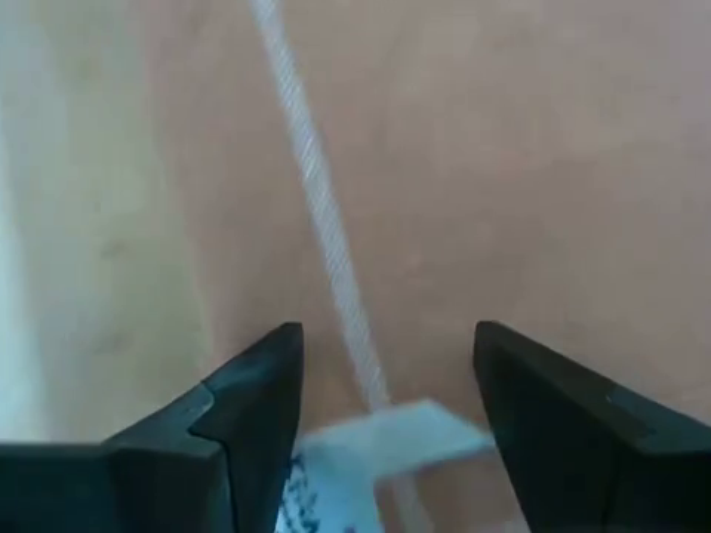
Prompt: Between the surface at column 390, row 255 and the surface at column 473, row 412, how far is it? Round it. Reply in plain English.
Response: It's about 0.04 m.

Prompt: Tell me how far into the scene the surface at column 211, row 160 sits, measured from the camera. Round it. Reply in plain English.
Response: About 0.12 m.

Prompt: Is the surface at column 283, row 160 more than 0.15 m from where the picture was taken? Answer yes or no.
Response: no

